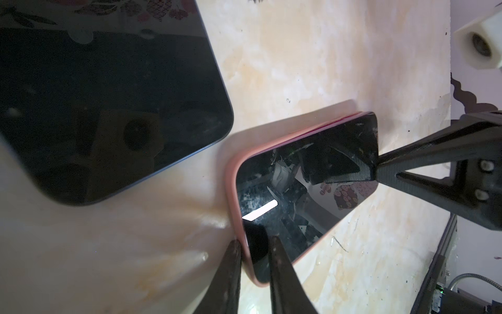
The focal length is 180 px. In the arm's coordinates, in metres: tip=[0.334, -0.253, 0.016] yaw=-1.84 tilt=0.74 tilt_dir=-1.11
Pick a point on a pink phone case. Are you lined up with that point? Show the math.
Pink phone case: at (246, 154)
Going straight down, the gripper lands at: (252, 251)
Offset right in the picture ≈ -0.004 m
Offset up in the picture ≈ 0.049 m
Picture right, in the arm's axes = (cos(yaw), sin(yaw)) = (cos(-1.84), sin(-1.84)) = (-0.266, -0.964)
Picture up, in the arm's axes = (-sin(yaw), cos(yaw)) = (0.964, -0.266)
Move = offset right × picture right + offset up × picture up = -0.004 × (-0.266, -0.964) + 0.049 × (0.964, -0.266) = (0.048, -0.009) m
New position = tip + move = (0.334, -0.253) + (0.048, -0.009) = (0.382, -0.262) m
Length of the move = √(0.048² + (-0.009)²) = 0.049 m
Lined up (within 0.02 m)? 0.049 ≥ 0.02, so no
